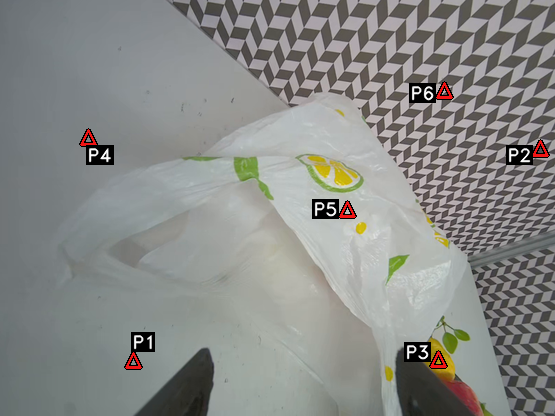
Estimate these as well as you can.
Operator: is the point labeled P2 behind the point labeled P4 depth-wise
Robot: Yes
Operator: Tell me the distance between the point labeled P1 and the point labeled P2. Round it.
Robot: 78 cm
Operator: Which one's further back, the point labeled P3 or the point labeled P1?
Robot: The point labeled P3
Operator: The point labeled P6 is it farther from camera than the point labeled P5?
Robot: Yes
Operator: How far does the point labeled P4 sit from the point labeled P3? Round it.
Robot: 54 cm
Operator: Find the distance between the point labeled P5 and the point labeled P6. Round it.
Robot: 41 cm
